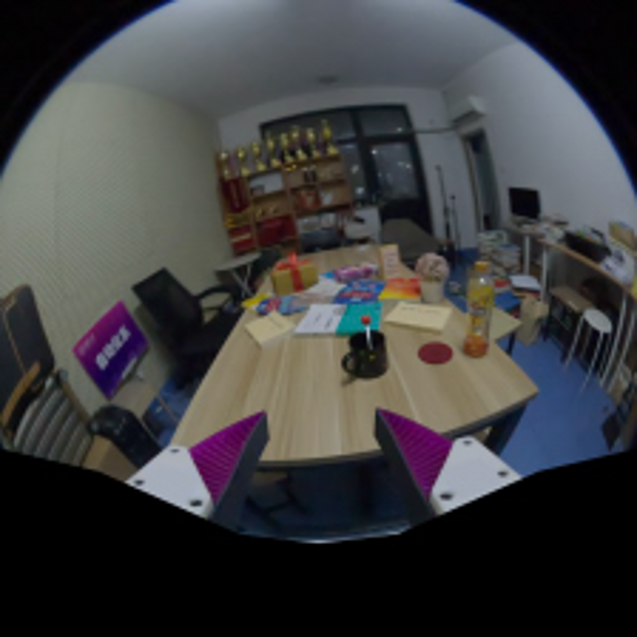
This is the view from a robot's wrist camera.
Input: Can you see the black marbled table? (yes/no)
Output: No
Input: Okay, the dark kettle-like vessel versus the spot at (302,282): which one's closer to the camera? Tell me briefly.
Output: It's the dark kettle-like vessel.
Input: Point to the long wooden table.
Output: (314,399)
